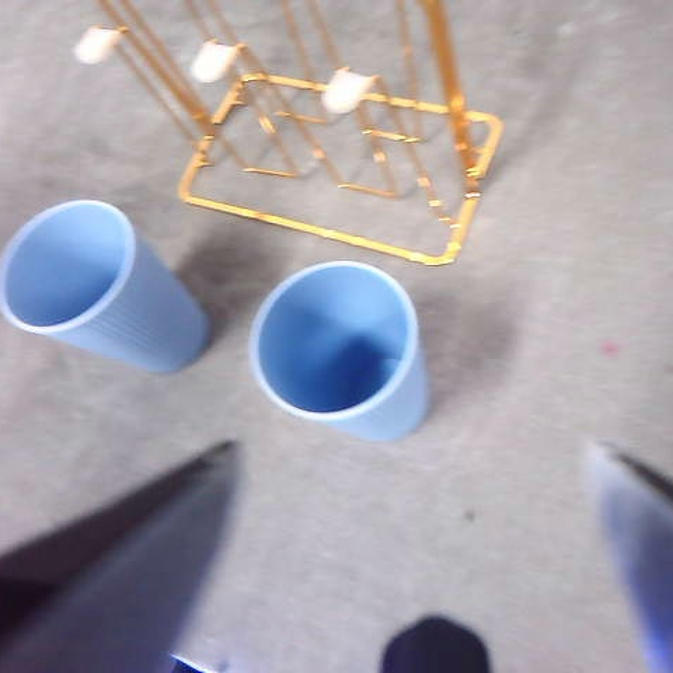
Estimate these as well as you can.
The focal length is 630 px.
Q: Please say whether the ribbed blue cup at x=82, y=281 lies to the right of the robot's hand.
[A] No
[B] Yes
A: [A]
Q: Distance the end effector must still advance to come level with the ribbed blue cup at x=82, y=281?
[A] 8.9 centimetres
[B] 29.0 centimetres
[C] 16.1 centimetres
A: [B]
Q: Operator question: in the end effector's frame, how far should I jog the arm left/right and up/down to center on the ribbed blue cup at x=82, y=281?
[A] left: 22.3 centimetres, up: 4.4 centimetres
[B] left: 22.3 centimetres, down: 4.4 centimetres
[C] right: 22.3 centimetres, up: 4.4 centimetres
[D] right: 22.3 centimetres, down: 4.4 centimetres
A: [B]
